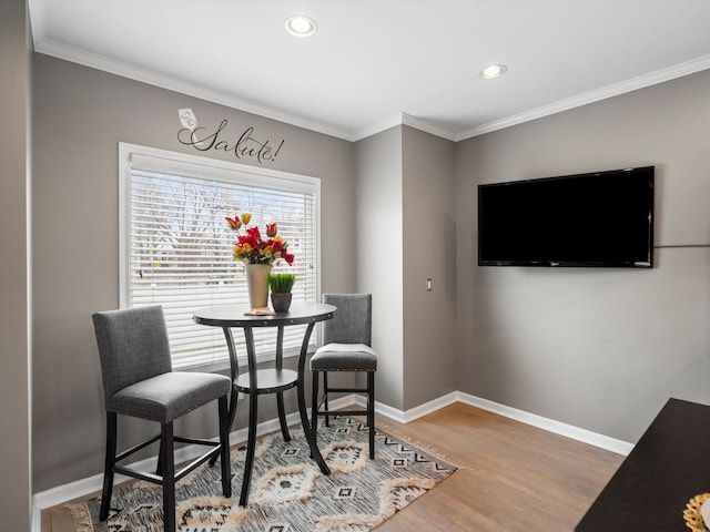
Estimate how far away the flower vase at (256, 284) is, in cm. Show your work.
Endpoints: (258, 264), (258, 309)
Physical size ~ 27.5 cm
Apparent size = 309 - 264 = 45 px
Focal length ~ 390 px
Distance from the camera = focal length * physical size / apparent size = 390 * 27.5 / 45 = 238.3 cm
